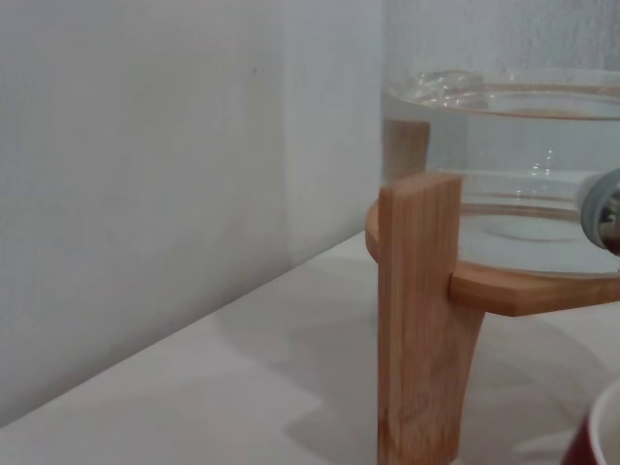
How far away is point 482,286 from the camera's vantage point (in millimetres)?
228

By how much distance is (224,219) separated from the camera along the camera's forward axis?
1.393ft

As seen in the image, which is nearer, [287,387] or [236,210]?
[287,387]

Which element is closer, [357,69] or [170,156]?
[170,156]

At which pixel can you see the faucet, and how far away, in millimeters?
[603, 208], 219 millimeters

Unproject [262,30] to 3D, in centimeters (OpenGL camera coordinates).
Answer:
(-2.8, 14.1, -40.7)

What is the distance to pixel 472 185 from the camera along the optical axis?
24.6 cm

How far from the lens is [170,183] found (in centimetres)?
37.6

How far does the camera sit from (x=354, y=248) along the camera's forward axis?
1.676 feet

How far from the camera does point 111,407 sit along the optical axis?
0.319 meters

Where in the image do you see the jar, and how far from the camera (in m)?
[512, 175], 0.236 m

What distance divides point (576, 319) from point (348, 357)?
0.160 metres

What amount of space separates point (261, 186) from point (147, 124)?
0.384 feet

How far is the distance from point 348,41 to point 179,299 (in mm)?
252

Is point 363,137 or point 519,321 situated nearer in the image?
point 519,321

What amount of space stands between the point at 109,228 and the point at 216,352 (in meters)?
0.099

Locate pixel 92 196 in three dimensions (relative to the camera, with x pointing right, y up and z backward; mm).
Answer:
(-119, 22, -334)

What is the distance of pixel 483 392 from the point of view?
325mm

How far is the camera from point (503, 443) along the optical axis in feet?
0.948
